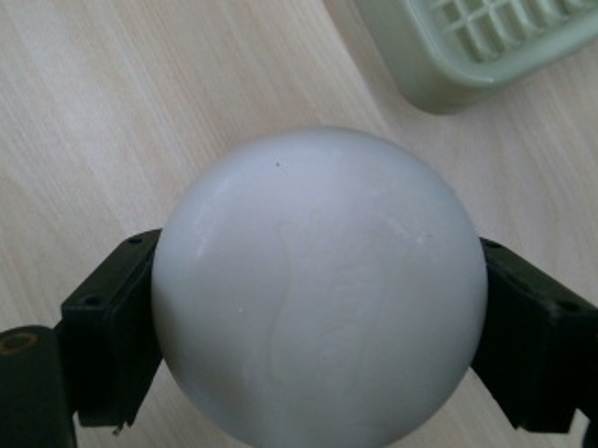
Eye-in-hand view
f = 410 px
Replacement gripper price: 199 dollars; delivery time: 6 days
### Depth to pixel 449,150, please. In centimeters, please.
16.8 centimeters

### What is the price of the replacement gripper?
199 dollars

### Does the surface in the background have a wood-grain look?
Yes, it does

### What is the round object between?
The two black gripper jaws

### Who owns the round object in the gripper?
The photo can't show who owns it.

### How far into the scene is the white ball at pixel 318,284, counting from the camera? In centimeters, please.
6.9 centimeters

